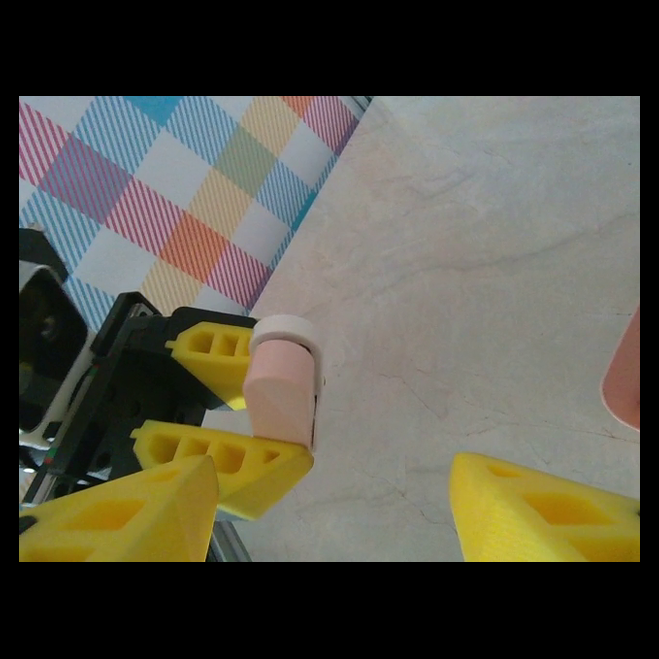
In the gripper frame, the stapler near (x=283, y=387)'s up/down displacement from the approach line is 0.2 centimeters up.
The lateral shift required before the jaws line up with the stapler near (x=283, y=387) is 1.5 centimeters left.
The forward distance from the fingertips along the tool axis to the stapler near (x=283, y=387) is 3.4 centimeters.
